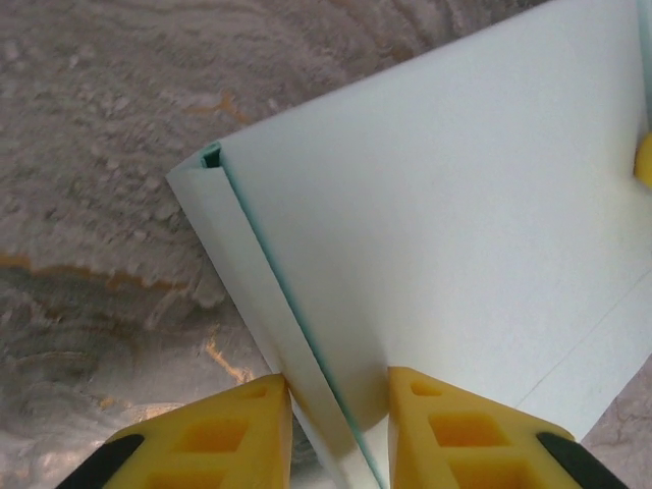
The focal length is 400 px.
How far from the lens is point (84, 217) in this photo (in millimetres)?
95

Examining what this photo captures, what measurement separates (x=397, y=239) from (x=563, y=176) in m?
0.06

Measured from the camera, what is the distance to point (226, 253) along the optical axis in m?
0.07

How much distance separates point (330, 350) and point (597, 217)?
98mm

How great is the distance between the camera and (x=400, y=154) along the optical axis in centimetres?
8.5

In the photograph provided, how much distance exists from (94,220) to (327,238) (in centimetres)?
5.9

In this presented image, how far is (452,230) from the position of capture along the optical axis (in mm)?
95

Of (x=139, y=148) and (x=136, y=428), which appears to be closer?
(x=136, y=428)

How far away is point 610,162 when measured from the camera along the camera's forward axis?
12.6 centimetres

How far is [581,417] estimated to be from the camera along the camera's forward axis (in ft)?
0.45

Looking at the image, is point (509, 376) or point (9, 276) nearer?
point (9, 276)

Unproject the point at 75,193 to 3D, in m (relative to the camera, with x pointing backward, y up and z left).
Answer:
(-0.094, 0.012, 0.060)

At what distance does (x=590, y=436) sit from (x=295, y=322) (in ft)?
0.77

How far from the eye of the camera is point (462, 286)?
0.324 ft

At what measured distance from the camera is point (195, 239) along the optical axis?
0.11 m

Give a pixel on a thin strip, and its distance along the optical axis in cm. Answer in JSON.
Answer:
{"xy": [255, 295], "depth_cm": 7.3}

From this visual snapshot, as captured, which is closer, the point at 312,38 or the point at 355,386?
the point at 355,386

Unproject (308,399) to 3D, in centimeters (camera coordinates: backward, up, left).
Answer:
(-8.1, -3.2, 0.5)
